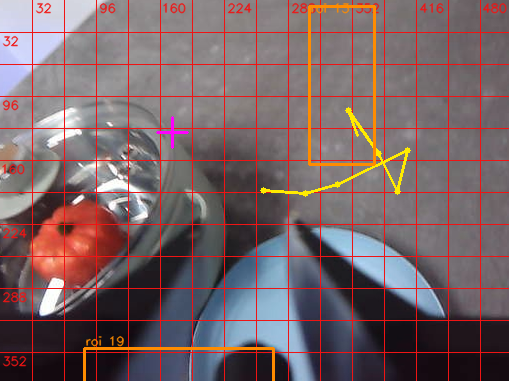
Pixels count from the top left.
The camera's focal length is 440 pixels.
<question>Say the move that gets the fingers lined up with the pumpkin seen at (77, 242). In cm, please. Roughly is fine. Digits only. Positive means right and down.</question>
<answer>-15, 15</answer>
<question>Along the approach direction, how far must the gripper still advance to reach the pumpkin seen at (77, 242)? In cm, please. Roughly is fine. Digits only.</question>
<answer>22</answer>
